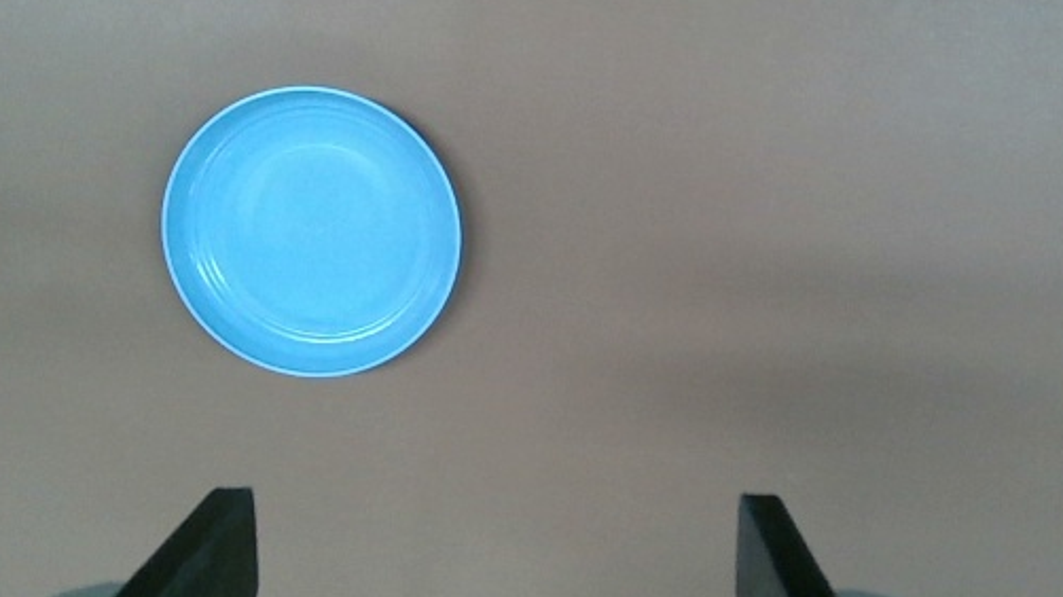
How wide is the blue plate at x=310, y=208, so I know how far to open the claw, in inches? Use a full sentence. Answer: The true width of the blue plate at x=310, y=208 is 7.9 in.
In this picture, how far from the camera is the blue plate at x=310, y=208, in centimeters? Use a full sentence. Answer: The blue plate at x=310, y=208 has a depth from the camera of 56.4 cm.
